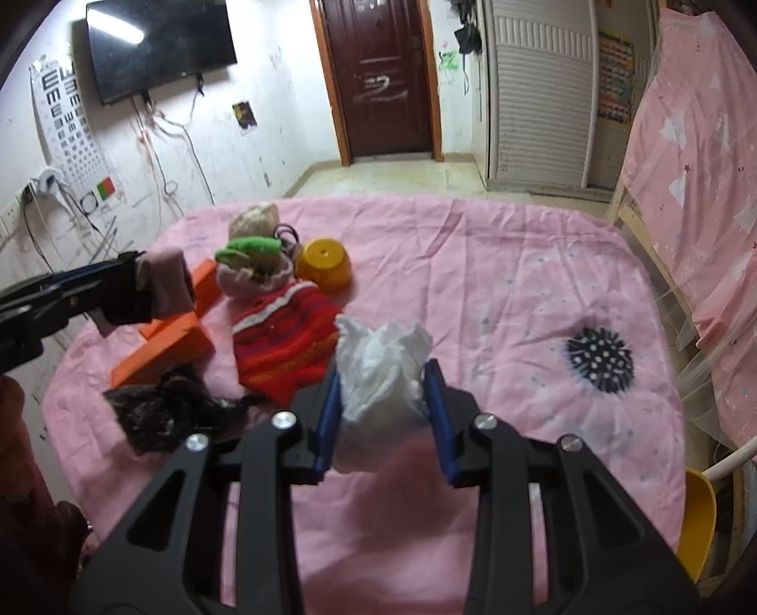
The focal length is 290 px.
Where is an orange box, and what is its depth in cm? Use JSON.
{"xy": [182, 342], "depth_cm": 16.2}
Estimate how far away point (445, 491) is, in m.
0.107
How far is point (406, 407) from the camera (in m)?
0.090
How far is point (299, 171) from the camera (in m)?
2.239
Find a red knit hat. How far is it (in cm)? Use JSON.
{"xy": [285, 334], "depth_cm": 16.2}
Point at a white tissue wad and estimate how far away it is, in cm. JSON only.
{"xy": [379, 364], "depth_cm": 9.7}
